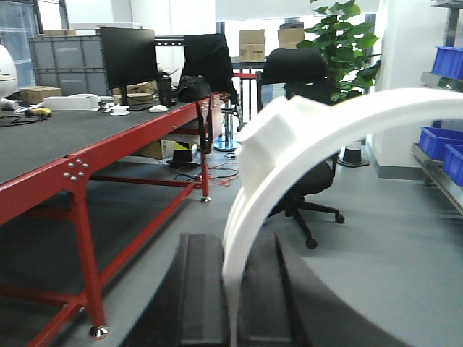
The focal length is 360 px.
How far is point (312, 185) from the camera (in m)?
1.94
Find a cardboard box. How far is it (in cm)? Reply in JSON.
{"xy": [251, 39], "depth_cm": 329.5}
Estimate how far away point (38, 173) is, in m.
1.15
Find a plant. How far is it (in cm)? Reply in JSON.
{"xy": [343, 41], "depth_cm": 310.6}
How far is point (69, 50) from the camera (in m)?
2.48
